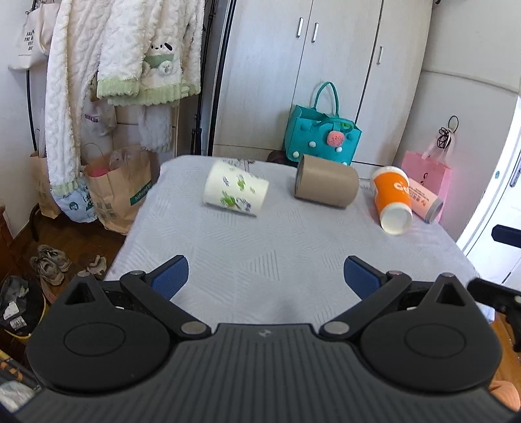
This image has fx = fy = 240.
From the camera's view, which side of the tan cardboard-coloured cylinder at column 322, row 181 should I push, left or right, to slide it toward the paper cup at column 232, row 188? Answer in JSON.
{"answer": "right"}
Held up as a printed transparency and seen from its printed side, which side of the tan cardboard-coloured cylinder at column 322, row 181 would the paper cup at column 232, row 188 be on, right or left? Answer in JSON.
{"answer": "left"}
